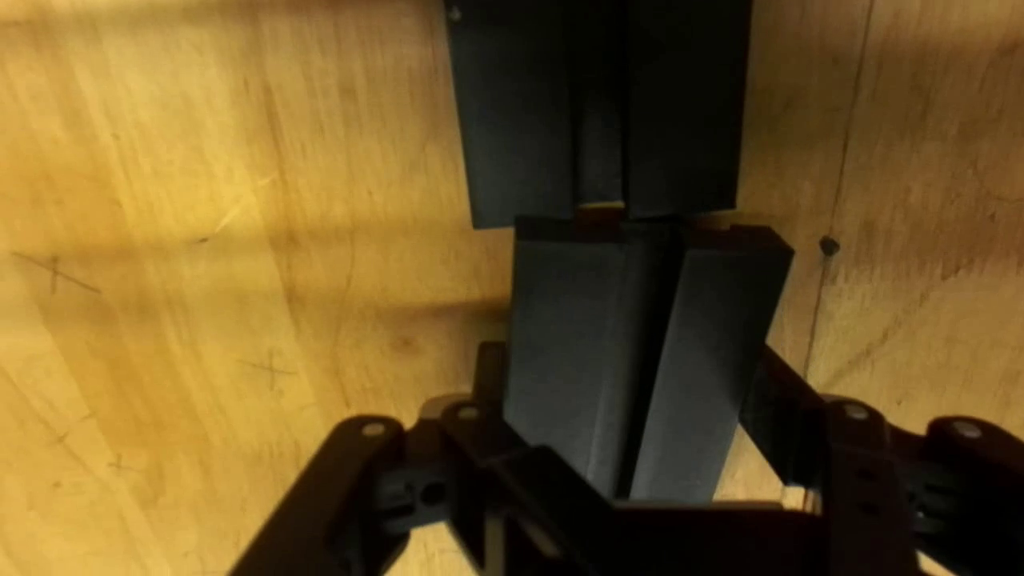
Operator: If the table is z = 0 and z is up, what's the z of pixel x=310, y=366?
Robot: ~0.0 cm
